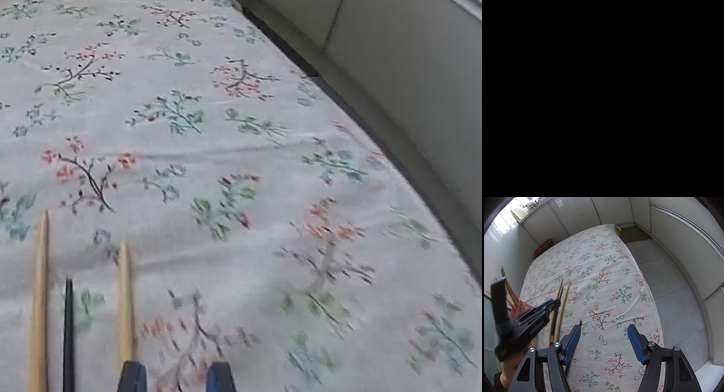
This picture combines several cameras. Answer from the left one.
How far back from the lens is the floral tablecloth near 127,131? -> 244 millimetres
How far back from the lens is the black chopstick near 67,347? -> 149 millimetres
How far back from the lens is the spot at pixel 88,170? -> 216 millimetres
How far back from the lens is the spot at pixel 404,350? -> 186 millimetres
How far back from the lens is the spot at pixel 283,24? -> 1071 millimetres
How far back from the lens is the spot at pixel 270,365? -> 166 millimetres
